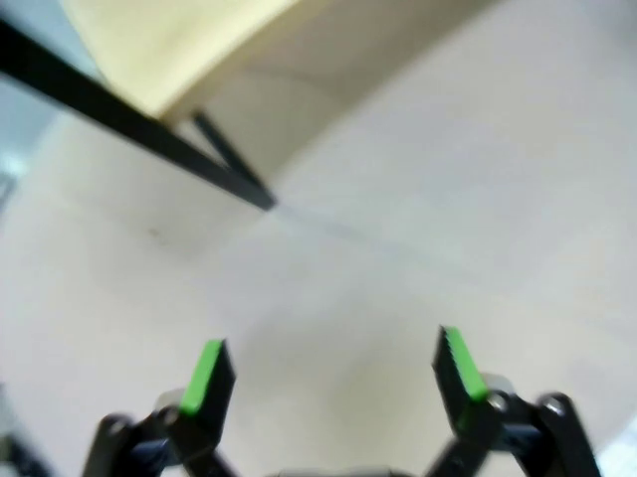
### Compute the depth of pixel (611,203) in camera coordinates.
approximately 9.8 in

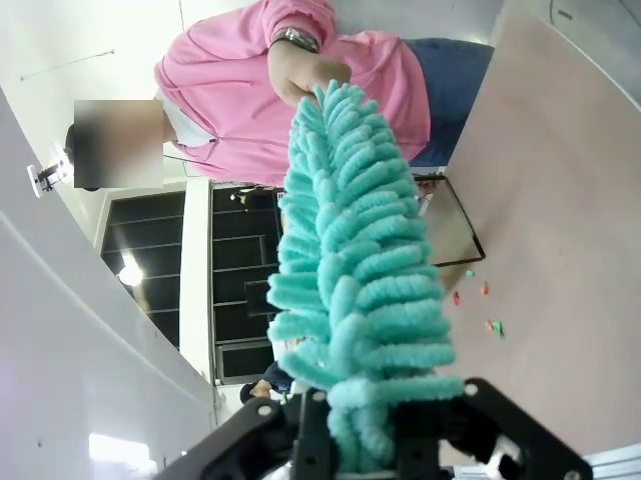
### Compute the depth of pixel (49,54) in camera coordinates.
approximately 85.6 in

